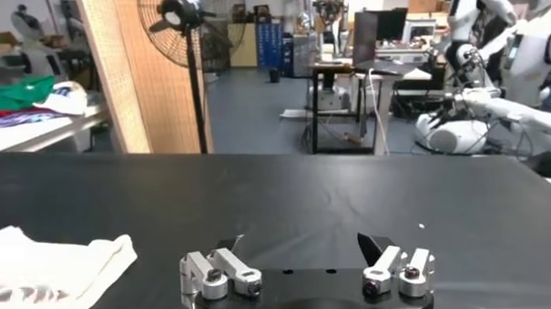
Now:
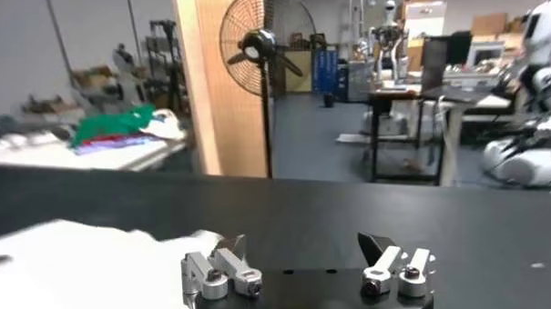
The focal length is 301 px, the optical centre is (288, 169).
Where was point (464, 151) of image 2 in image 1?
[400, 124]
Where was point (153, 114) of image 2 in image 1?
[54, 86]
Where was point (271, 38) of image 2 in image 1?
[194, 3]
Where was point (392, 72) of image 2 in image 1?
[333, 46]
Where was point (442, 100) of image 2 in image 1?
[371, 72]
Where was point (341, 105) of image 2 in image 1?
[287, 81]
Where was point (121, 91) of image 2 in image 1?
[28, 62]
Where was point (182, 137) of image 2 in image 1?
[94, 113]
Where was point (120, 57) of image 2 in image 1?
[23, 22]
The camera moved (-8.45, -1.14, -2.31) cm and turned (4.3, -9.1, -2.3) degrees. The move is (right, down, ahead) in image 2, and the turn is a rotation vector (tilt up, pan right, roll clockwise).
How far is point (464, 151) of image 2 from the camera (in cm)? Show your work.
Match in image 1: (400, 124)
Lens distortion: small
Corrected for the turn = (400, 124) rotated by (-4.3, 9.1, 2.3) degrees = (459, 150)
Shift in x = 459 - 464 = -5 px, too small to triangulate
Depth ≈ 306.0 cm
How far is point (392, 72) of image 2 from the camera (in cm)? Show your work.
Match in image 1: (333, 46)
Lens distortion: small
Corrected for the turn = (333, 46) rotated by (-4.3, 9.1, 2.3) degrees = (386, 70)
Shift in x = 386 - 392 = -6 px, too small to triangulate
Depth ≈ 376.1 cm
